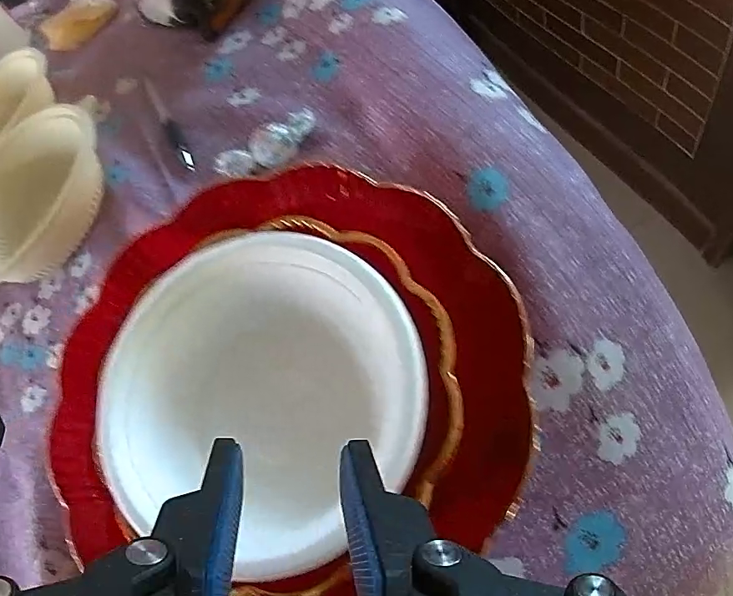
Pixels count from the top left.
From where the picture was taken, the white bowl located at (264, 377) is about 22.2 cm away.
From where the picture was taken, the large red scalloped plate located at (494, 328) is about 18.1 cm away.
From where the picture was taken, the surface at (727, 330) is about 88.9 cm away.
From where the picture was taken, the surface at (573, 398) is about 19.2 cm away.
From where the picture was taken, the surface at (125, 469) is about 18.1 cm away.
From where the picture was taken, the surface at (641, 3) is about 66.2 cm away.
